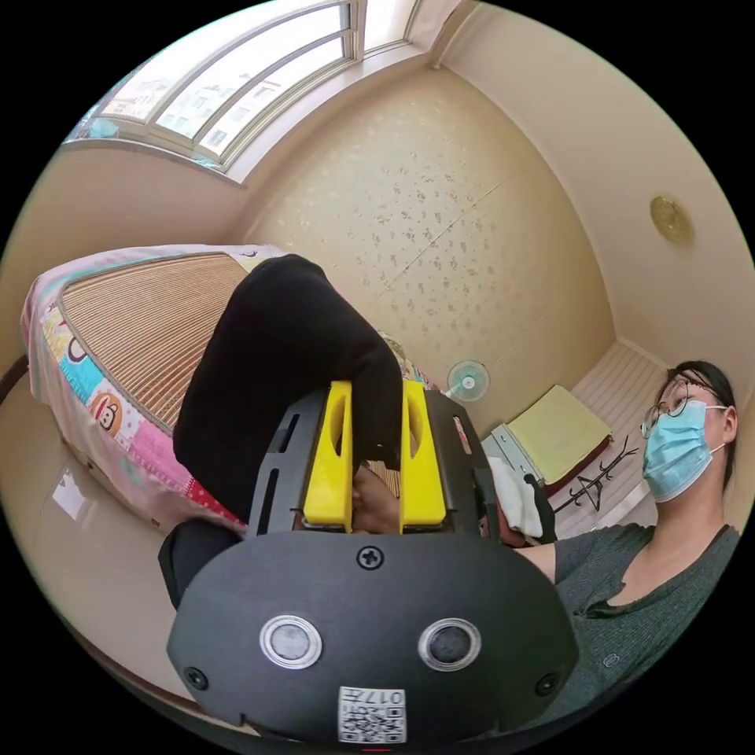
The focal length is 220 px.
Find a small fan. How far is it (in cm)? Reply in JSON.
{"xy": [468, 381], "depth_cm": 181.8}
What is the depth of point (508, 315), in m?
1.85
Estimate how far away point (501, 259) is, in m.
1.60
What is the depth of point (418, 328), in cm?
188.3
